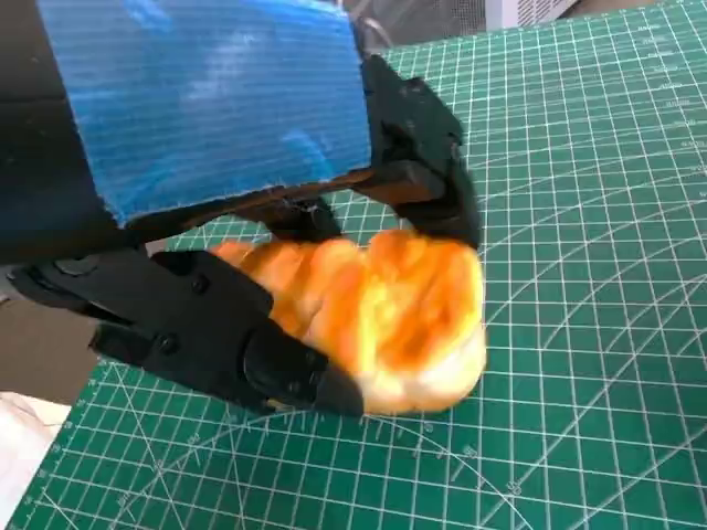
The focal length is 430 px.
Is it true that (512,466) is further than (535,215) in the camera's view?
No

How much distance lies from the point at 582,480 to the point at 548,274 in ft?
0.236

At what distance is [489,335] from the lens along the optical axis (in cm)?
15.6

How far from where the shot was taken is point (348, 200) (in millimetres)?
219

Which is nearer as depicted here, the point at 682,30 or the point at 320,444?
the point at 320,444

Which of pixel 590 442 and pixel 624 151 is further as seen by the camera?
pixel 624 151

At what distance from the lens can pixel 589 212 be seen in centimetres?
17.4

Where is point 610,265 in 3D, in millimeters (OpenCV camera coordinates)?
(95, -1, 158)

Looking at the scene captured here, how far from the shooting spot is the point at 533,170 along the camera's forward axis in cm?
19.6

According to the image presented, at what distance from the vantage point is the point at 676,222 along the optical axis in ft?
0.528

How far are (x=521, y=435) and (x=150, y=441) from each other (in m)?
0.137

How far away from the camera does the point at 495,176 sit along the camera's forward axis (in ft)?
0.658

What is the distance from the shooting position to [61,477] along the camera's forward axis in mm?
170

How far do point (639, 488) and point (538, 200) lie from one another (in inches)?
4.42

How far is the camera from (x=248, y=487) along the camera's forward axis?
5.77 inches

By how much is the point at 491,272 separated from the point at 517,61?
15.1cm

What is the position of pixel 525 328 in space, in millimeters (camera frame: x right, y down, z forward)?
(61, 22, 153)

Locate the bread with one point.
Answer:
(388, 314)
